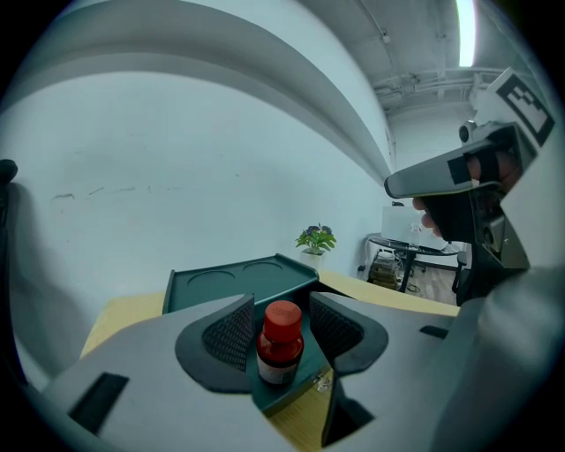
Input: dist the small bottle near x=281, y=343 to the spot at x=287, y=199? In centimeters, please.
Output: 44.1 centimetres
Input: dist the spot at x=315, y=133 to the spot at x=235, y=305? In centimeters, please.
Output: 73.8 centimetres
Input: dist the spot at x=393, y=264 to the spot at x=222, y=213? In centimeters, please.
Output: 187.1 centimetres
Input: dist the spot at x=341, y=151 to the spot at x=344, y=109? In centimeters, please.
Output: 25.7 centimetres
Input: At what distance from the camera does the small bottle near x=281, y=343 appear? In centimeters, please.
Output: 8.0 centimetres
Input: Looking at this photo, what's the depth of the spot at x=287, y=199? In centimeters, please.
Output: 47.7 centimetres
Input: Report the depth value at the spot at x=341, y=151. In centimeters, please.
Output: 74.8 centimetres
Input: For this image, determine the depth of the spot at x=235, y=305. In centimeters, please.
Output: 7.6 centimetres
